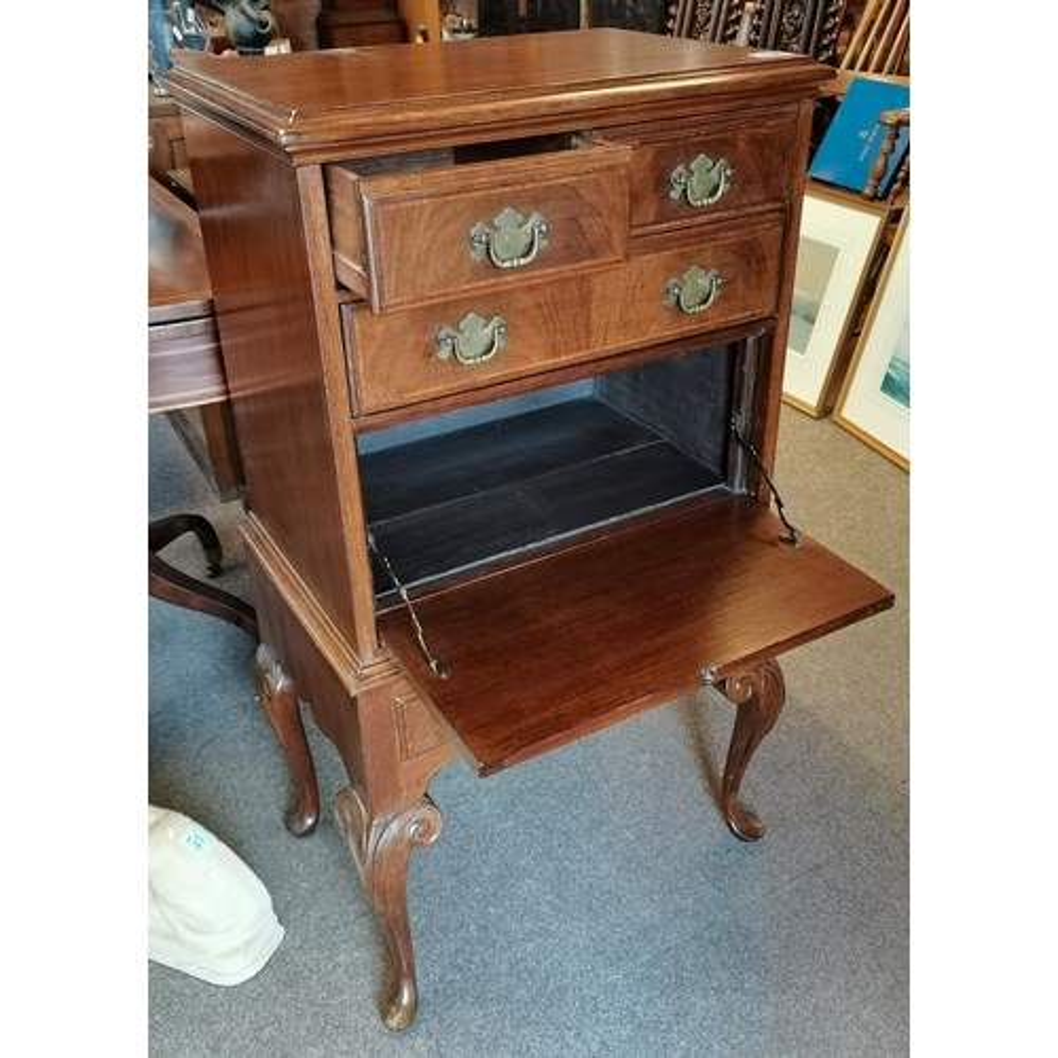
Prompt: Is the drawer front @ (561, 320) at less than 0.9 meters from the camera? Write 1 for yes and 0 for no.
Response: 0

Prompt: Does the cabriole leg @ (390, 883) fall at a range of less than 1.1 meters from the camera? Write 1 for yes and 0 for no.
Response: 0

Prompt: Tell me the distance from the camera to the surface at (640, 864).
Response: Somewhere near 2.30 meters.

Prompt: Find the distance between the dark wooden table and the camera.
Response: Close to 2.00 meters.

Prompt: Where along the depth axis is the surface at (735, 434), counting from the camera?
Response: 1.98 meters from the camera.

